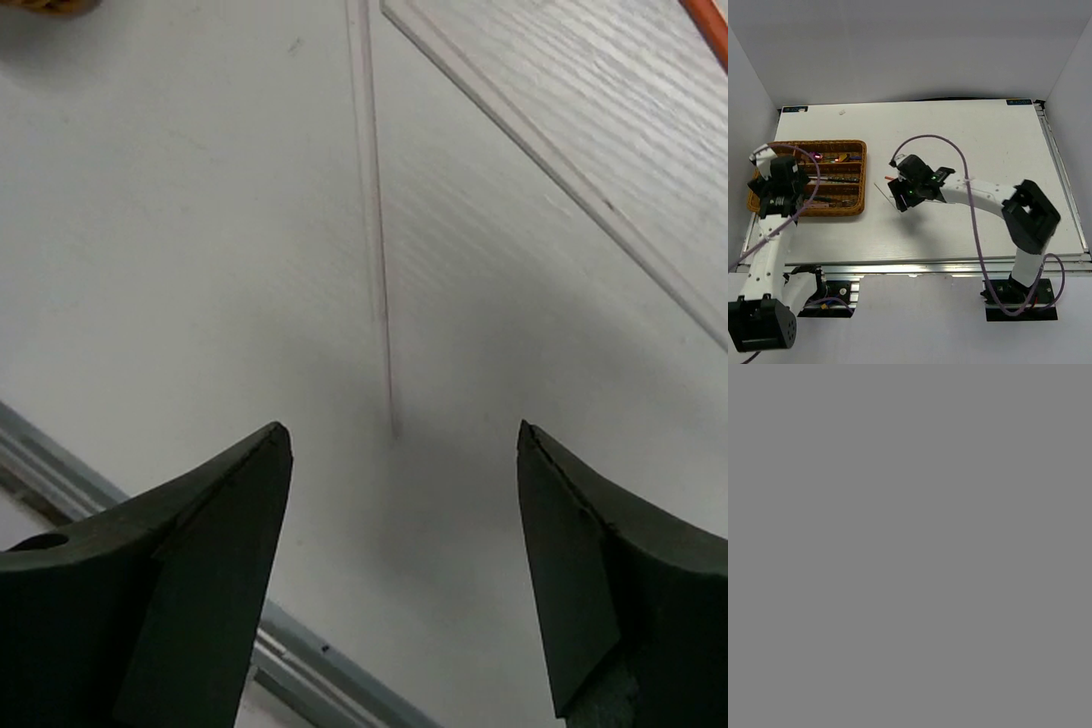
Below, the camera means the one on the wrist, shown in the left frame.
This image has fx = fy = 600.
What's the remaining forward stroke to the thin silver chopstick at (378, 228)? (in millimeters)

91 millimeters

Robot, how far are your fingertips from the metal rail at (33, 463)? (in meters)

0.225 meters

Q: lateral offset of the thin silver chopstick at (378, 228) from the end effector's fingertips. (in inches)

0.5 inches to the left

